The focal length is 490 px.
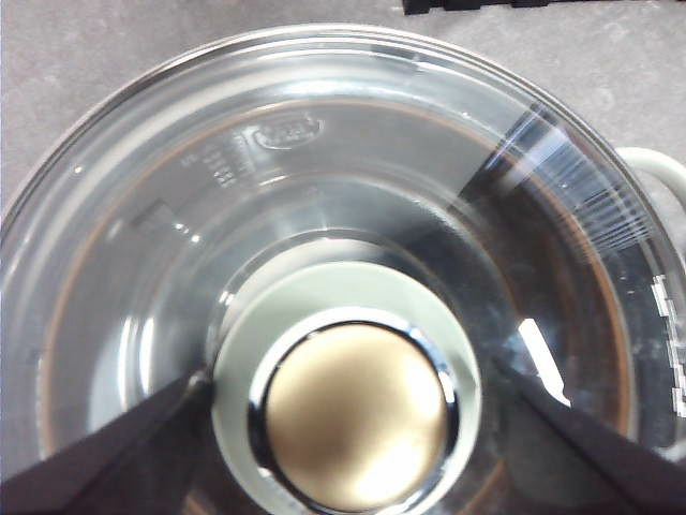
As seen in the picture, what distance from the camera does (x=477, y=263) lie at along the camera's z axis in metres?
0.223

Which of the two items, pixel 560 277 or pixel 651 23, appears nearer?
pixel 560 277

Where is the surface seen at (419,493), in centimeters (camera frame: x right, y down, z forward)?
(1.3, 4.9, 10.2)

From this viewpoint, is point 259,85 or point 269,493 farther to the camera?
point 259,85

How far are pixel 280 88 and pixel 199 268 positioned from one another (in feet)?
0.282

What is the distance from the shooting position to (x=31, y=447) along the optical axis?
0.536ft

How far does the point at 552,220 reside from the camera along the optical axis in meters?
0.186

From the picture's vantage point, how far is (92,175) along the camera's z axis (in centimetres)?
16.3

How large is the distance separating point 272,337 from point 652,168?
16.6 cm

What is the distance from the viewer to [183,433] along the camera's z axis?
10.5 centimetres

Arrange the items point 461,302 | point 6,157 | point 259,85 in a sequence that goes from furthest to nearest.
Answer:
point 6,157 → point 461,302 → point 259,85

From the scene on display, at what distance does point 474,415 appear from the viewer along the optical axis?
12.6 centimetres

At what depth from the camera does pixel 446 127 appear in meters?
0.183

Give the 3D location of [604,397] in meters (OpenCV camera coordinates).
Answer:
(0.093, 0.053, 0.184)

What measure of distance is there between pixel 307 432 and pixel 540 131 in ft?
0.438

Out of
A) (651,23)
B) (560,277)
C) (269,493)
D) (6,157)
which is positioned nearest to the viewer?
(269,493)

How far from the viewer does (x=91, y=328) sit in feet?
0.591

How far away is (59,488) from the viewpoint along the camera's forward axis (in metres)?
0.073

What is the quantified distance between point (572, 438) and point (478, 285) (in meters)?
0.141

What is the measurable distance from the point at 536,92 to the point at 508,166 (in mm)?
27

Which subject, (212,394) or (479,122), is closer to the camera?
(212,394)

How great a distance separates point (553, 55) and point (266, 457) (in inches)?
12.76

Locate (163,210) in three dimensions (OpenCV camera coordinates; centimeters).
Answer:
(-7.3, -1.7, 18.4)
